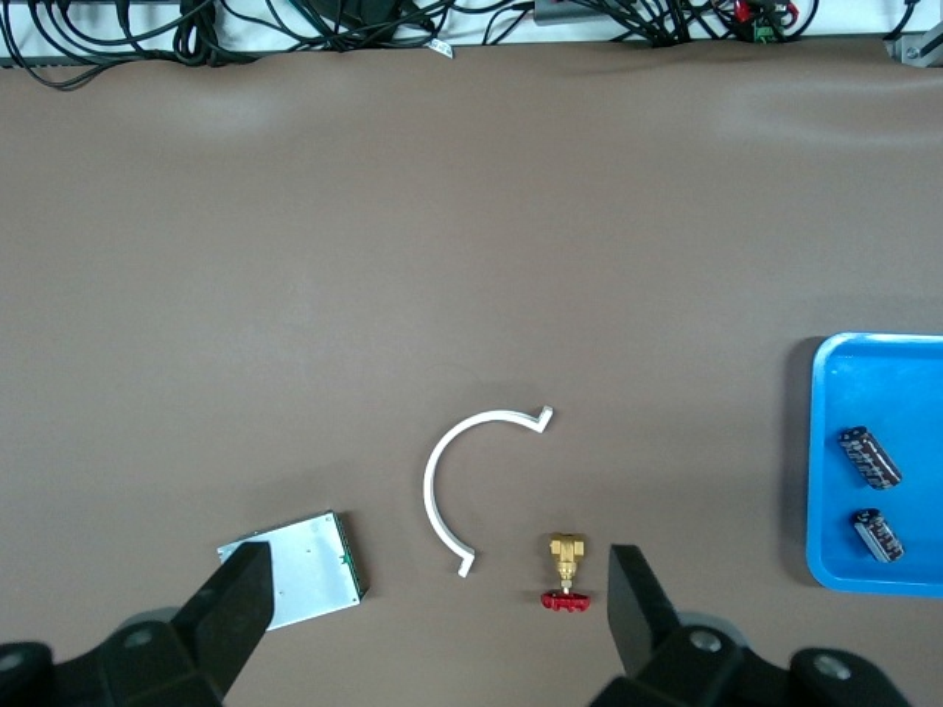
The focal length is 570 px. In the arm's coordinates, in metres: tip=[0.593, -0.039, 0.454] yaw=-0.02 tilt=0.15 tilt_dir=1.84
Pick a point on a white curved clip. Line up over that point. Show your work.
White curved clip: at (498, 416)
Where the gripper would land: (486, 441)
Gap right in the image ≈ 0.013 m
Gap up in the image ≈ 0.027 m
Image right, in the arm's axes = (cos(yaw), sin(yaw)) = (cos(-0.02), sin(-0.02)) = (1.000, -0.020)
Image up, in the arm's axes = (-sin(yaw), cos(yaw)) = (0.020, 1.000)
Move = gap right × image right + gap up × image up = 0.013 × (1.000, -0.020) + 0.027 × (0.020, 1.000) = (0.014, 0.027) m
New position = tip + move = (0.593, -0.039) + (0.014, 0.027) = (0.607, -0.012) m
Distance to move = √(0.014² + 0.027²) = 0.030 m
Lined up to begin with (within 0.02 m)? 0.030 ≥ 0.02, so no
